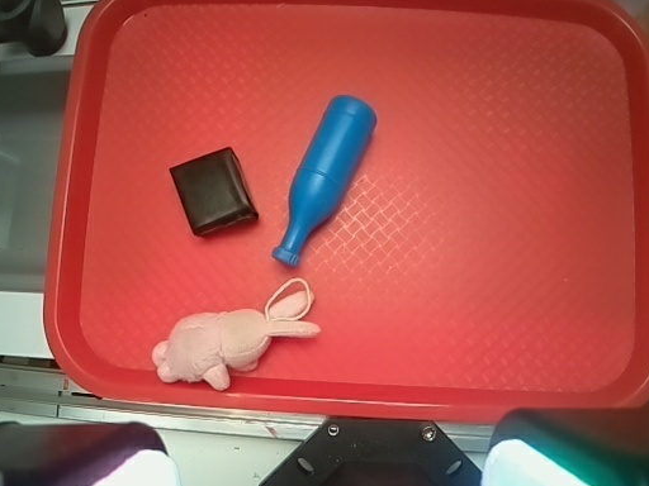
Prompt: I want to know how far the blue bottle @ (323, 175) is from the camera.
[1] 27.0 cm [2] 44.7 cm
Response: 1

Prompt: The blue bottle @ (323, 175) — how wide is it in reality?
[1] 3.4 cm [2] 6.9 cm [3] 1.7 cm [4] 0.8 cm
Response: 1

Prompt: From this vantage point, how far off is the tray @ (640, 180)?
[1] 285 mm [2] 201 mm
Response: 1

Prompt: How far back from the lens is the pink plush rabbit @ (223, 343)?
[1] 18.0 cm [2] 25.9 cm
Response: 2

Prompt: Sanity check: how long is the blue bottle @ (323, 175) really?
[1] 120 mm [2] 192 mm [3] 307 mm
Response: 1

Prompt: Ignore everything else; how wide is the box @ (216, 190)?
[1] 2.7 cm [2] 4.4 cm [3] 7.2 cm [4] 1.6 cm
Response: 2

